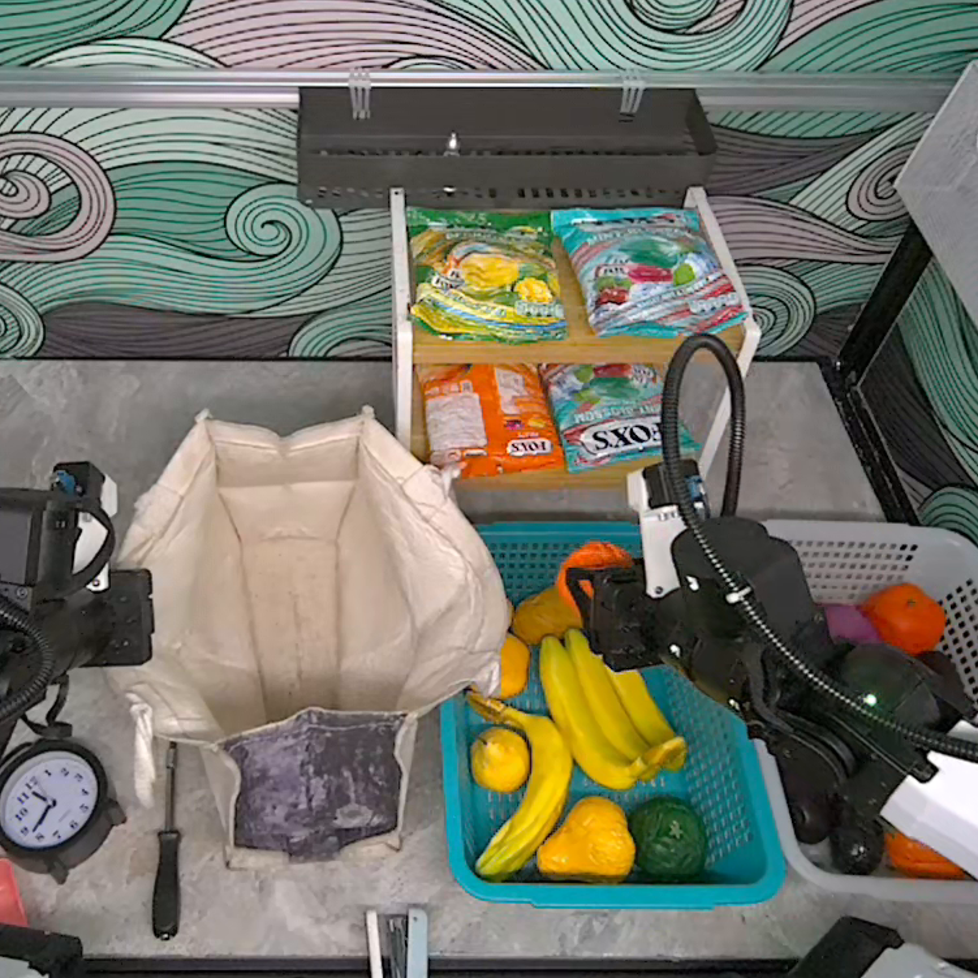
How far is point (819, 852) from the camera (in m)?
0.83
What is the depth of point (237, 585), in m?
1.00
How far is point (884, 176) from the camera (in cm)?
106.9
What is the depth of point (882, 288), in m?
1.17
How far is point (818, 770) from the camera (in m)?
0.51
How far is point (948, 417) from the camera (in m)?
1.09
